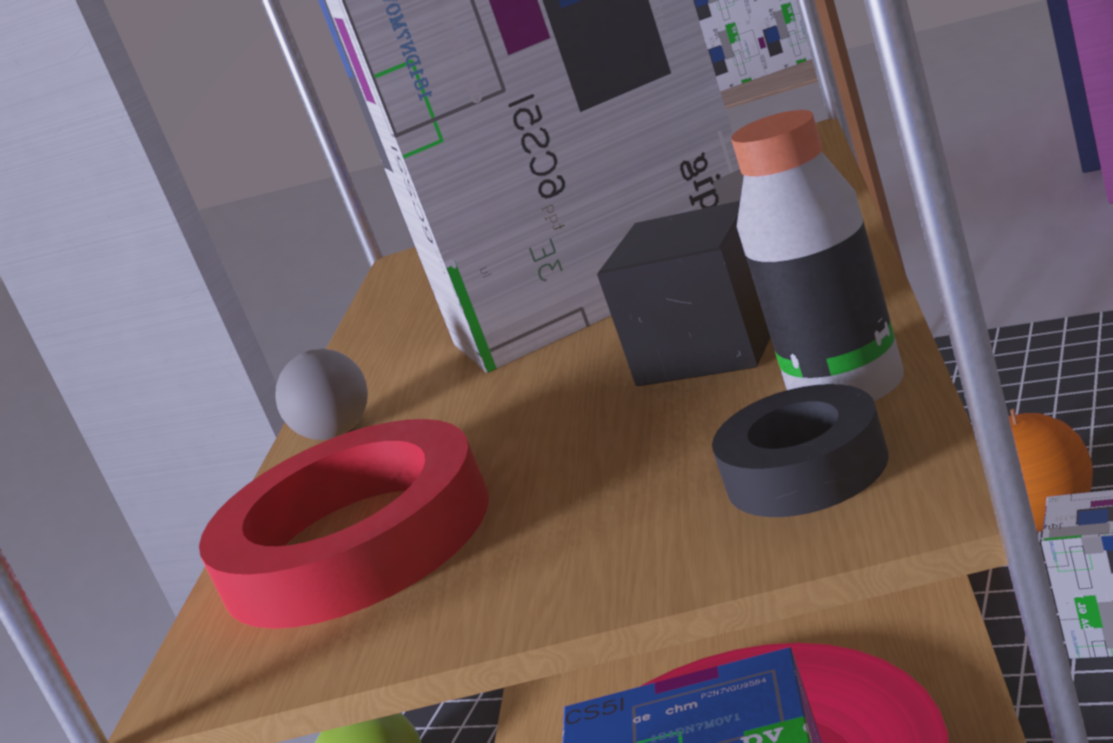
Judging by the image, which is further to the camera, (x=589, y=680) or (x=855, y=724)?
(x=589, y=680)

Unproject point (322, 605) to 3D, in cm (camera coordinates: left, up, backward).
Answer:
(8.4, -8.4, -52.0)

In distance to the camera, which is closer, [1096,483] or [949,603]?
[949,603]

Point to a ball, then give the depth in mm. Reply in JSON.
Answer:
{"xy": [321, 394], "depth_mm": 659}

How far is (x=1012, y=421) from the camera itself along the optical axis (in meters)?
0.93

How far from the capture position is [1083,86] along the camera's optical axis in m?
3.14

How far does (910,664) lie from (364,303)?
386 mm

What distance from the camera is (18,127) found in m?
2.06

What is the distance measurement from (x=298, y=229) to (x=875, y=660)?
4.71 metres

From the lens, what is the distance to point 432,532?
0.53 meters

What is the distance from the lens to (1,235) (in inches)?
85.33

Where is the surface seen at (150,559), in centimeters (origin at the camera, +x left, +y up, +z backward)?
(67.0, -31.1, -239.2)

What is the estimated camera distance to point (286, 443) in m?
0.70

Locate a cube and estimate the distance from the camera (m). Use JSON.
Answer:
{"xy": [684, 297], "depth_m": 0.591}

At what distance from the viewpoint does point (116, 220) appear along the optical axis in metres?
2.08

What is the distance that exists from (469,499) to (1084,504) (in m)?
0.42

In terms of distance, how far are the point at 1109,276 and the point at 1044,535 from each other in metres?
2.09

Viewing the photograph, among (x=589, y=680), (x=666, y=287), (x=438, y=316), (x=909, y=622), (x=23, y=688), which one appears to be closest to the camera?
(x=666, y=287)

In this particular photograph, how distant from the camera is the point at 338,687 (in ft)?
1.57
